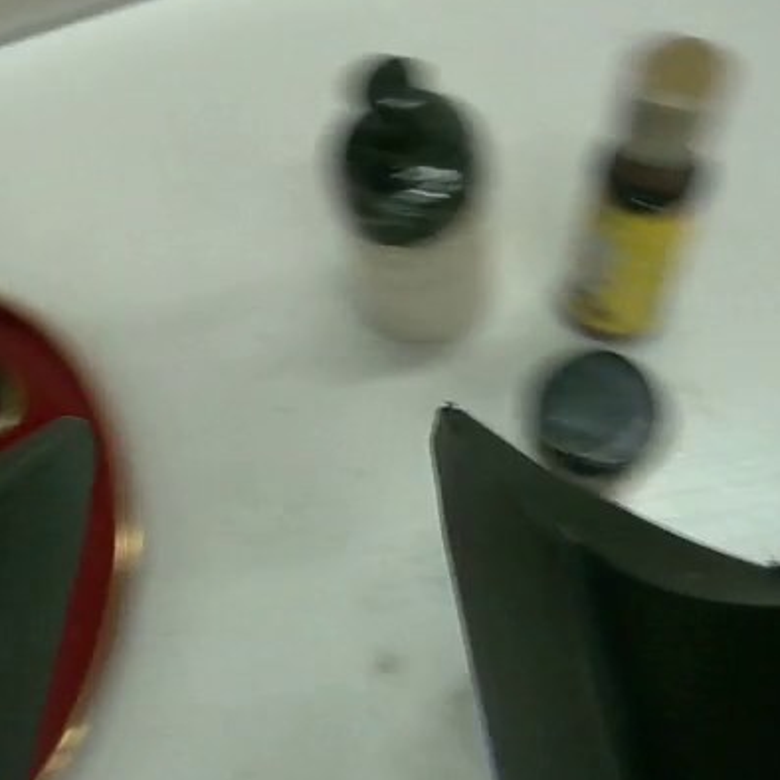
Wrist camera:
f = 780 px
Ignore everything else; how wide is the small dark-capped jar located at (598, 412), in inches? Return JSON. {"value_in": 1.4}
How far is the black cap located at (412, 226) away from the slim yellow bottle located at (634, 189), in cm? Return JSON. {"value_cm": 7.5}
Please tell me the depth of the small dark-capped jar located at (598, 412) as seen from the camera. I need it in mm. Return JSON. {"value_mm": 233}
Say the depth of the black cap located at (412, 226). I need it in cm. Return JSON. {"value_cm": 28.3}
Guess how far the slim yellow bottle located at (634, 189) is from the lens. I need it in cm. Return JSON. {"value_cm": 25.8}
